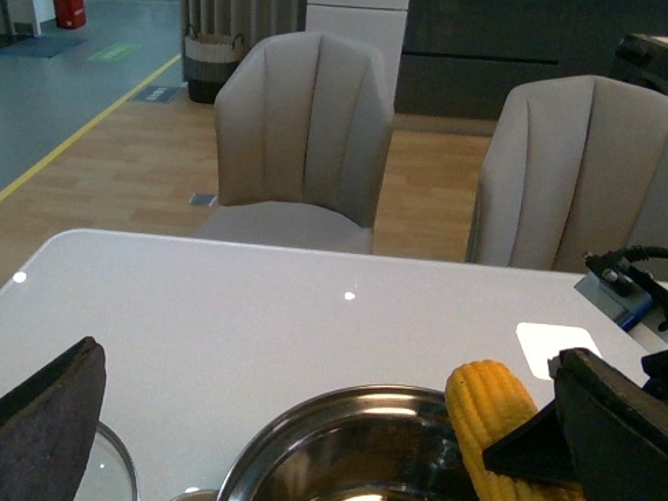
where's the pot at (353, 479) from the tool tip, lateral vertical and depth -> right 4.5 centimetres, down 26.2 centimetres and forward 17.2 centimetres
